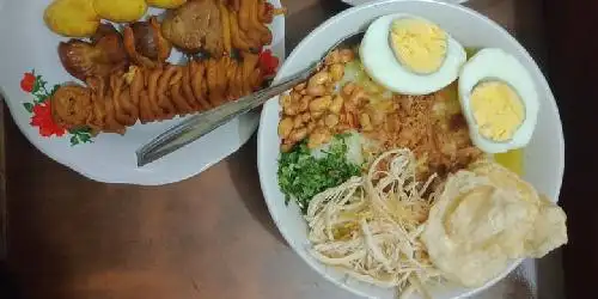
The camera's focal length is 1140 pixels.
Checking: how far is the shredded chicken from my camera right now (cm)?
The depth of the shredded chicken is 60.7 centimeters.
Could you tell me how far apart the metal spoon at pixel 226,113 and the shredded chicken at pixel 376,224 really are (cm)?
The real-world distance between the metal spoon at pixel 226,113 and the shredded chicken at pixel 376,224 is approximately 10.0 centimeters.
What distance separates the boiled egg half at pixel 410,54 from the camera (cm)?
The estimated depth of the boiled egg half at pixel 410,54 from the camera is 60.2 centimeters.
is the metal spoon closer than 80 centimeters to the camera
Yes
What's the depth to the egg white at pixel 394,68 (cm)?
The egg white at pixel 394,68 appears at a camera distance of 60.5 centimeters.
